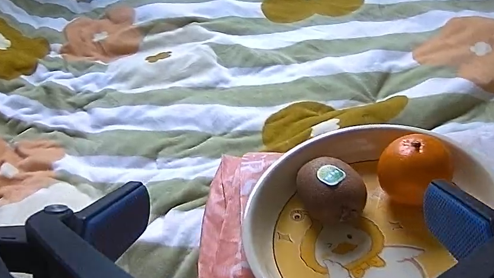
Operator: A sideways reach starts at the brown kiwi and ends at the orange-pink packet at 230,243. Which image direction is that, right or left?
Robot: left
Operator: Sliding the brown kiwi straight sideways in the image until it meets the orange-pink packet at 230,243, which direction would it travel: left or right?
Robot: left
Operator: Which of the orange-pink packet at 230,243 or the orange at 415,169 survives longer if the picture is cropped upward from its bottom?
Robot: the orange
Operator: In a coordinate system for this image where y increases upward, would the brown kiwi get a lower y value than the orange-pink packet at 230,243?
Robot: no
